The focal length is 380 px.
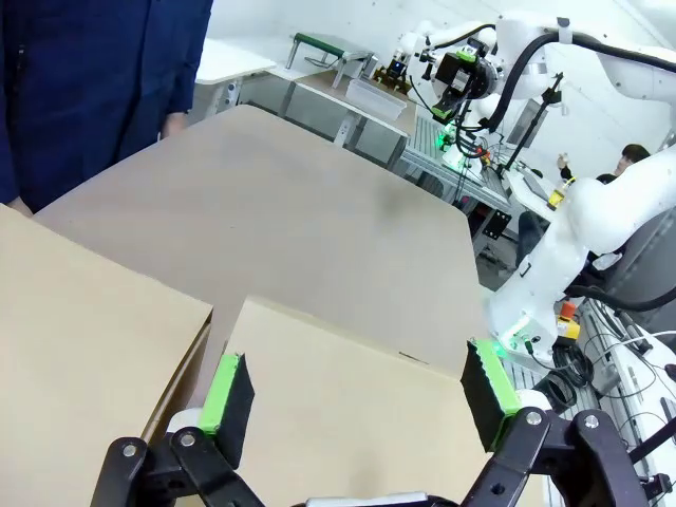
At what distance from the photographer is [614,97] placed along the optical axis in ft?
7.993

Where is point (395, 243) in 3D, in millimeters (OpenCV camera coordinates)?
(94, -26, 625)

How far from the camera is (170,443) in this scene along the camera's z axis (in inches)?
3.43

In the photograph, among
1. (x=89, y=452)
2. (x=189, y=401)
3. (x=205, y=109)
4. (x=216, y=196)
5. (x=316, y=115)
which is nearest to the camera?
(x=89, y=452)

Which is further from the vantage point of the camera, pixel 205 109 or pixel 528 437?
pixel 205 109

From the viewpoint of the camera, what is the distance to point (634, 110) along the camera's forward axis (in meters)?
2.431

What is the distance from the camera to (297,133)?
85.8cm

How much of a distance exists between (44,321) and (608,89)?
11.897ft

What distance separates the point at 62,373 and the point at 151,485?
0.148 m

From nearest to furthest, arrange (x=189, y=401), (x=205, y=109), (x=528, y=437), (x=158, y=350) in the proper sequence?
1. (x=528, y=437)
2. (x=158, y=350)
3. (x=189, y=401)
4. (x=205, y=109)

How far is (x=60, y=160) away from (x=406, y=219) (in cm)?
58.8

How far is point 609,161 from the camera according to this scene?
2.714m

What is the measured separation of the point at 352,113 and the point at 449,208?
91.6cm

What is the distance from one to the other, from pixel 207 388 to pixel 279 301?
14.4 cm

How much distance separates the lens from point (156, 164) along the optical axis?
55.6 centimetres

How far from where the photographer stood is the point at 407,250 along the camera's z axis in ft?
2.040

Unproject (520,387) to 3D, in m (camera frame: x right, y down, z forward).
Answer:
(0.358, 0.252, 0.667)

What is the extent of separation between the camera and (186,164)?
1.922 ft

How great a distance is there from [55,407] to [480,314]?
0.545 m

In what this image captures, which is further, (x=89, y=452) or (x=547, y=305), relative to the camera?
(x=547, y=305)

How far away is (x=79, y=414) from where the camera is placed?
16.4cm

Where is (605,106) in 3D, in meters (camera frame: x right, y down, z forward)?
(2.260, -1.293, 2.492)

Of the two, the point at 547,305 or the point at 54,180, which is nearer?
the point at 54,180
